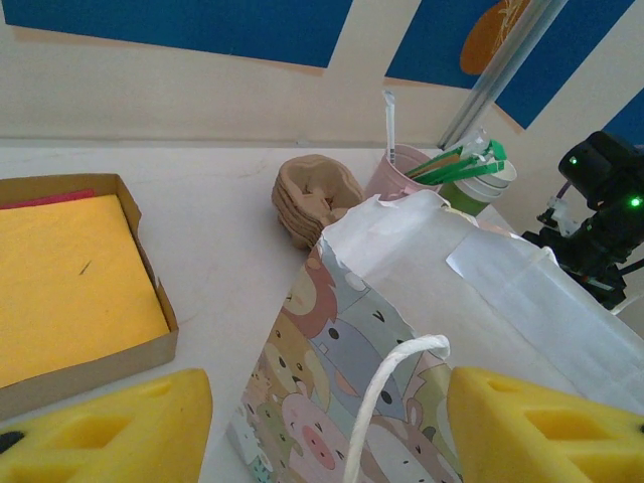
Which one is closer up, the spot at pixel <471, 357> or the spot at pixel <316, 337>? spot at pixel <316, 337>
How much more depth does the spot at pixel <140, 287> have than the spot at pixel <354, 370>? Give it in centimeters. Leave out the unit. 20.7
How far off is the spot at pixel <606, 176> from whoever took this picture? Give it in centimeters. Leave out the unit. 43.5
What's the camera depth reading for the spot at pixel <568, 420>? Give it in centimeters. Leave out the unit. 7.0
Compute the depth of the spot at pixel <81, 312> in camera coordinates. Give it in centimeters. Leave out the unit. 35.5
